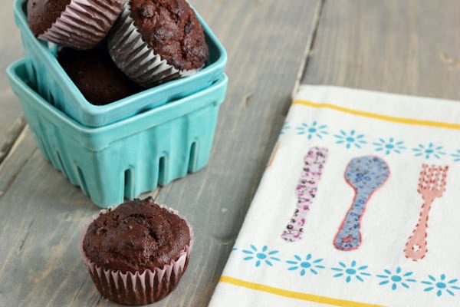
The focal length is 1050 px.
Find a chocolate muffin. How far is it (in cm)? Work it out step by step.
Location: (136, 252)
Opposite edges: (90, 273), (190, 227)
Apparent span = sqrt((190 - 90)^2 + (273 - 227)^2) = 110 px
Actual span ≈ 6.9 cm
Distance from the camera = focal length * actual span / apparent span = 1050 * 6.9 / 110 = 65.9 cm
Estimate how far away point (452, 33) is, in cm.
96.0
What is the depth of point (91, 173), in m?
0.706
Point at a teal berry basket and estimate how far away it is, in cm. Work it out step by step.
Location: (122, 140)
Opposite edges: (31, 131), (211, 146)
Apparent span = sqrt((211 - 31)^2 + (146 - 131)^2) = 181 px
Actual span ≈ 12.4 cm
Distance from the camera = focal length * actual span / apparent span = 1050 * 12.4 / 181 = 71.9 cm
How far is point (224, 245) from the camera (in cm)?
70.6
